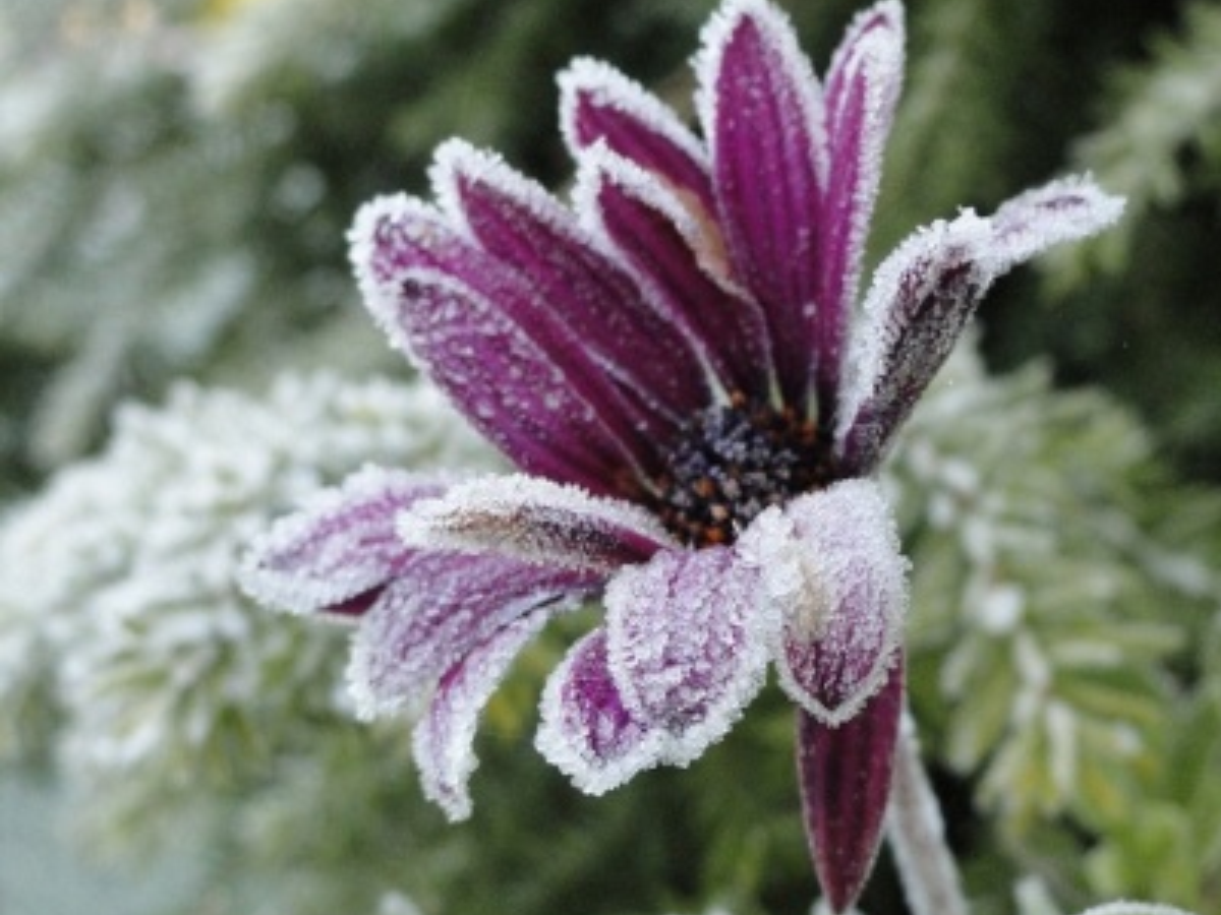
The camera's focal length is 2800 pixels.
(1) What depth does the camera see the flower disc florets @ (737, 468) at?
Options: 42.8 inches | 6.8 inches | 23.2 inches | 12.6 inches
Solution: 6.8 inches
(2) distance from camera to the purple petal @ (767, 169)?
Options: 3.7 inches | 2.0 inches | 1.1 inches | 6.6 inches
Solution: 6.6 inches
(3) Compute the real length of the flower disc florets @ (737, 468). Use inches.
Solution: 0.4 inches
